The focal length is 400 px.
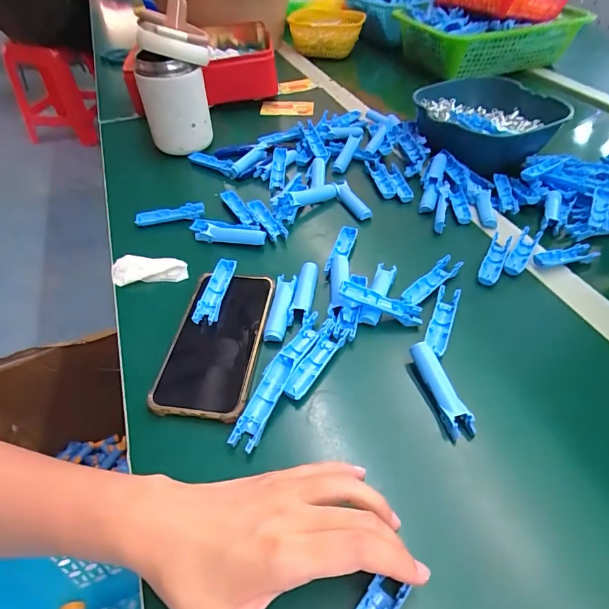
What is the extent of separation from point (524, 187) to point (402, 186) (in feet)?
0.54

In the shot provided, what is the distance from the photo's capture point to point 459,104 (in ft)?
2.08

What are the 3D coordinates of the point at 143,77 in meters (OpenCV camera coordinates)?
(-0.202, -0.284, 0.506)

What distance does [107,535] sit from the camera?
0.23m

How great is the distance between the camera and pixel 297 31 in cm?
97.7

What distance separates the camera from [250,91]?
71.4 centimetres

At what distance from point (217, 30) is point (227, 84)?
25.7 centimetres

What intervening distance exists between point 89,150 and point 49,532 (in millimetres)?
2580

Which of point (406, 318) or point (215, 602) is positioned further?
point (406, 318)

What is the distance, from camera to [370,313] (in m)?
0.36

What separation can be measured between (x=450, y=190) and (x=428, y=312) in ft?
0.70

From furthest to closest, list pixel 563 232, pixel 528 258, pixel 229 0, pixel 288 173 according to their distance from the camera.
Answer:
pixel 229 0, pixel 288 173, pixel 563 232, pixel 528 258

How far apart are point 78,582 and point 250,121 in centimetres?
66.7

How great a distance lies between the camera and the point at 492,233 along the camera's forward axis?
1.466 feet

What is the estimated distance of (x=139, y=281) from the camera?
1.345 feet

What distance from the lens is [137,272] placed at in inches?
16.04

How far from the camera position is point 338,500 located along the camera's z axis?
0.23m

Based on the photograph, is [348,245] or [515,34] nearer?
[348,245]

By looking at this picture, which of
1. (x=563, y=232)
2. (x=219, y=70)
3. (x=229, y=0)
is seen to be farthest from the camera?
(x=229, y=0)

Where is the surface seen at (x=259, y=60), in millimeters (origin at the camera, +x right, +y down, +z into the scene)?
(-73, -397, 656)

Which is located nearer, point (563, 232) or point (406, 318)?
point (406, 318)

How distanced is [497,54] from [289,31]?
52.6 cm

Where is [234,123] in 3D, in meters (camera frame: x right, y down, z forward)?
(-0.121, -0.312, 0.697)
